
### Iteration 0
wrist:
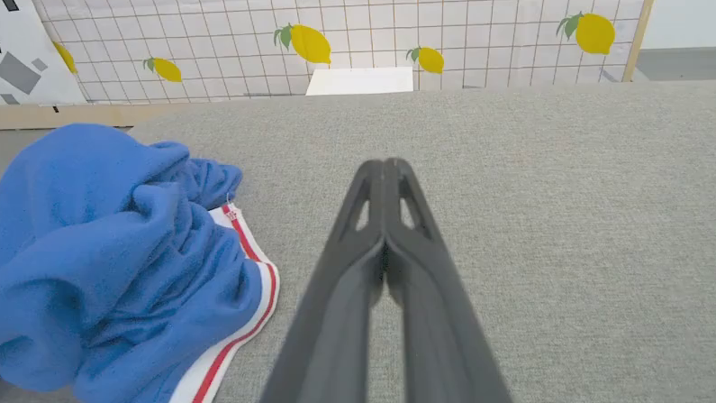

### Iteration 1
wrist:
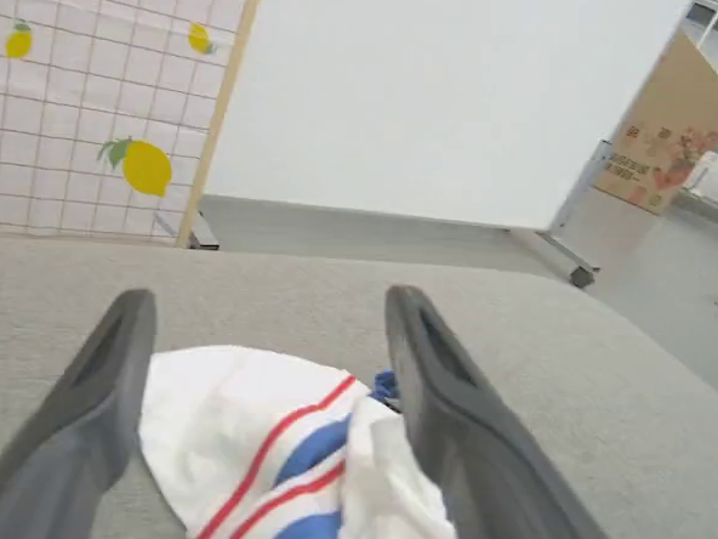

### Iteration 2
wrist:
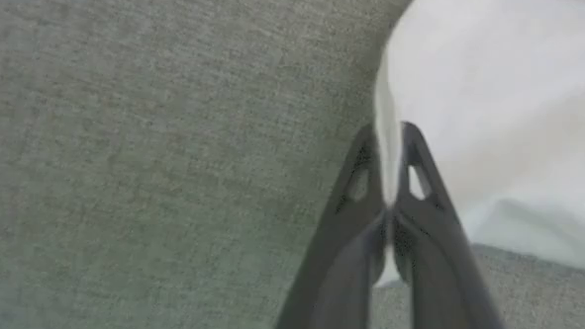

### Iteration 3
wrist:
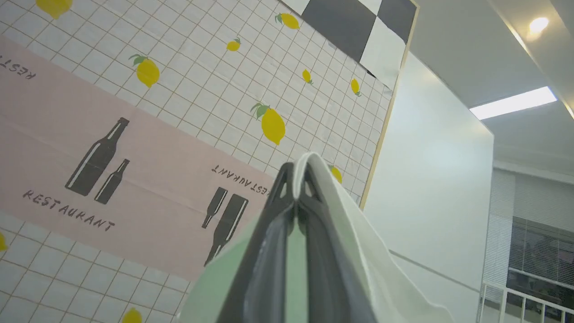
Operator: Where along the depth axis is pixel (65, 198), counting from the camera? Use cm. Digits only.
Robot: 39.1
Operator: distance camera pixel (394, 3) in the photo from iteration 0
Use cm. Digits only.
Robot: 78.1
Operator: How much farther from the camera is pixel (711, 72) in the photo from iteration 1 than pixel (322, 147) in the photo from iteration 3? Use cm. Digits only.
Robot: 176.7
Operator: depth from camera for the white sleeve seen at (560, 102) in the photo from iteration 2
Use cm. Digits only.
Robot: 12.9
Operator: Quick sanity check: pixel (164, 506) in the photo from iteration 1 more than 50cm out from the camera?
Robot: no
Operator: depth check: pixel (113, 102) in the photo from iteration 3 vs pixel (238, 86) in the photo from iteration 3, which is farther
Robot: pixel (238, 86) in the photo from iteration 3
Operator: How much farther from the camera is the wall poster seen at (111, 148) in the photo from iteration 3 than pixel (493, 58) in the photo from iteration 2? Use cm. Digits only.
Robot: 30.6
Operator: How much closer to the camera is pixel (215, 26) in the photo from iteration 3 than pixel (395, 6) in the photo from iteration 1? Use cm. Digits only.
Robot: 51.2
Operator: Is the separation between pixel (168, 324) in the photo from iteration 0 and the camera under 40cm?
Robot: yes
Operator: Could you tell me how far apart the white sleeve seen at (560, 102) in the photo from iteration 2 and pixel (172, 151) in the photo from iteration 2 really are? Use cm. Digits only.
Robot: 10.4
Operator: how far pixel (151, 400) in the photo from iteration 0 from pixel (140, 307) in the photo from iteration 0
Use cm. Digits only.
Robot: 4.3
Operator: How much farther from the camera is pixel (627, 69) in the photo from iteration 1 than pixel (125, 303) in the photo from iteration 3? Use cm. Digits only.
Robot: 104.0
